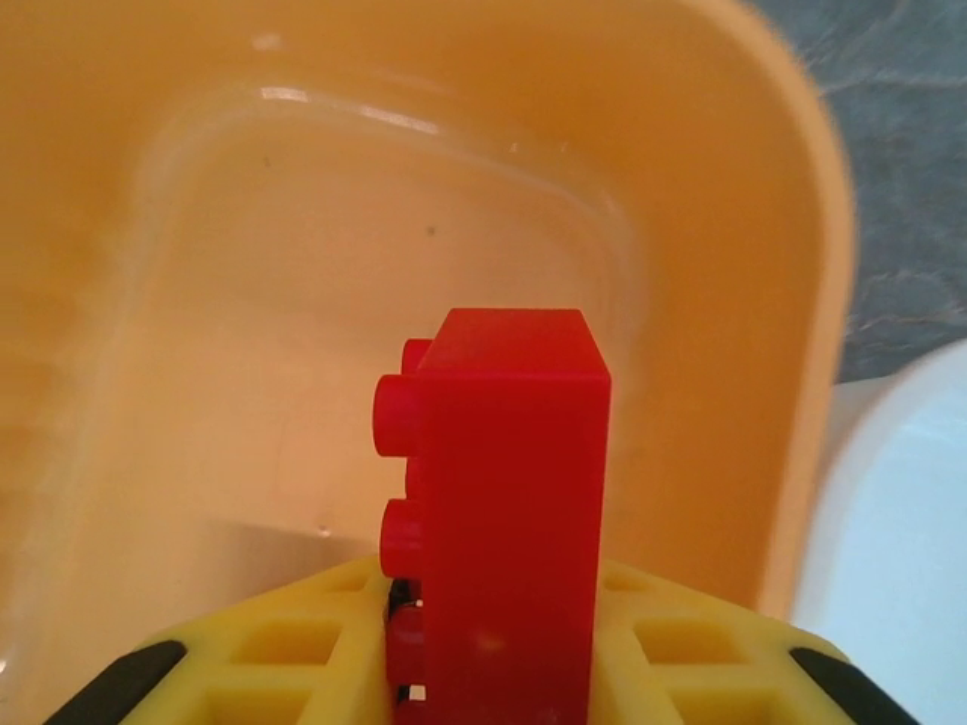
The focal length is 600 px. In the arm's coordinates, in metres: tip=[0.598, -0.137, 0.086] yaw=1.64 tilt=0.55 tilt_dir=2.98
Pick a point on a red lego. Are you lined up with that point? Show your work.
Red lego: at (494, 407)
Going straight down, the gripper lands at: (483, 583)
Gap right in the picture ≈ -0.003 m
Gap up in the picture ≈ 0.028 m
Picture right, in the arm's axes = (cos(yaw), sin(yaw)) = (cos(1.64), sin(1.64)) = (-0.069, 0.998)
Picture up, in the arm's axes = (-sin(yaw), cos(yaw)) = (-0.998, -0.069)
Move = gap right × picture right + gap up × picture up = -0.003 × (-0.069, 0.998) + 0.028 × (-0.998, -0.069) = (-0.028, -0.005) m
Goal = tip + move = (0.598, -0.137) + (-0.028, -0.005) = (0.570, -0.142) m
Distance to move = √((-0.028)² + (-0.005)²) = 0.028 m
Lined up (within 0.02 m)? 0.028 ≥ 0.02, so no
